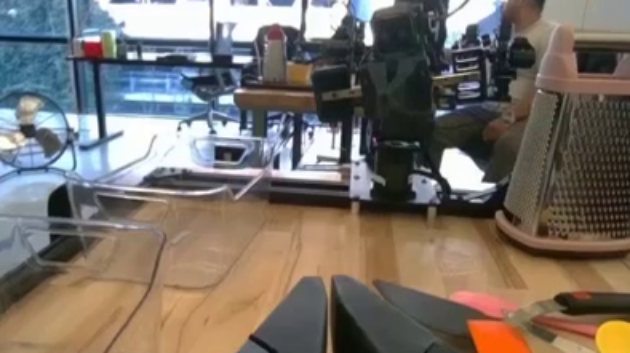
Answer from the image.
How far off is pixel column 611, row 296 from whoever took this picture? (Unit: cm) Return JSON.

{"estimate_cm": 50.0}

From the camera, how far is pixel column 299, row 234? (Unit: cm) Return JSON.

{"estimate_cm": 66.5}

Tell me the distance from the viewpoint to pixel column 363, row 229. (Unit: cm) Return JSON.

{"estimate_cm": 68.9}

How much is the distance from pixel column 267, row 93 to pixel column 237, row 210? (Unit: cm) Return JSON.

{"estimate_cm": 151.5}

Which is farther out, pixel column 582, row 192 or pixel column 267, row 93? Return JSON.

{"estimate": "pixel column 267, row 93"}

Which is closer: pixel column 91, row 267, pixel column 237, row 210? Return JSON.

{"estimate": "pixel column 91, row 267"}

